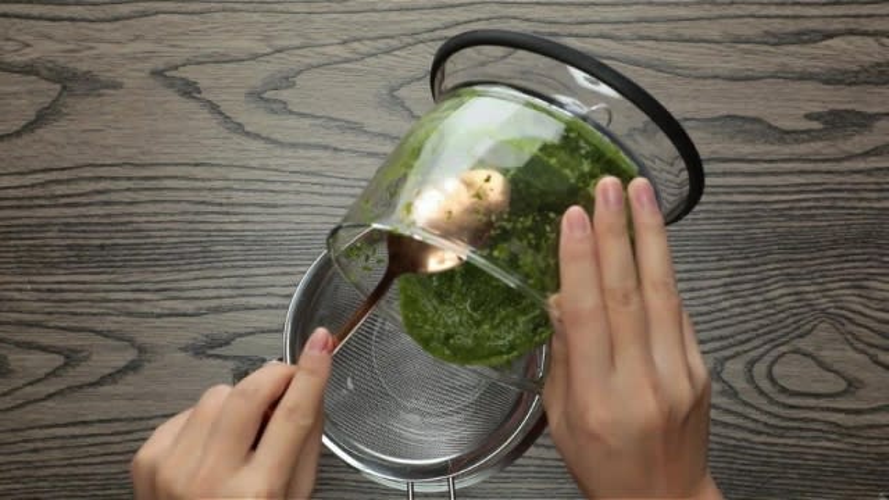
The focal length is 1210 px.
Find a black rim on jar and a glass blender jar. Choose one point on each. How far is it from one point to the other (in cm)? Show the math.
Black rim on jar: pixel (593, 74), depth: about 47.7 cm
Glass blender jar: pixel (503, 195), depth: about 48.8 cm
Gap across the image: about 5.9 cm
Depth gap = 48.8 - 47.7 = 1.1 cm
Distance = sqrt(gap across the image^2 + depth gap^2) = sqrt(5.9^2 + 1.1^2) = 6.0 cm
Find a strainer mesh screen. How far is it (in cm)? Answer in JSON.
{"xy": [400, 385], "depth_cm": 63.6}
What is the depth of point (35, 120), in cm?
65.6
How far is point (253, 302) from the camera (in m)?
0.644
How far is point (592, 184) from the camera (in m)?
0.500
